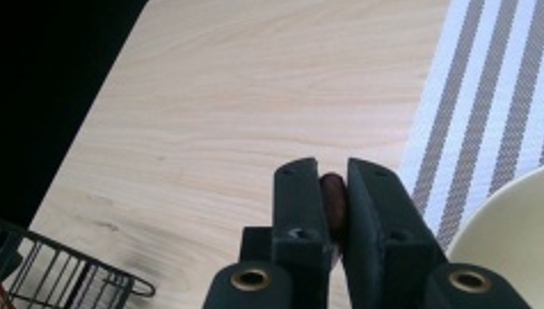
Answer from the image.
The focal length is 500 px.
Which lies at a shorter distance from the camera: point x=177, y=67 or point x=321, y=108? Point x=321, y=108
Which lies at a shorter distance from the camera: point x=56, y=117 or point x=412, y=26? Point x=412, y=26
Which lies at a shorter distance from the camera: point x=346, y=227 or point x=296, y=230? Point x=296, y=230
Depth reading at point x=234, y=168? 42.7 centimetres
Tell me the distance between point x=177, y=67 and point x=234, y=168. 20.9 centimetres
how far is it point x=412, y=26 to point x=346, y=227 30.3 centimetres
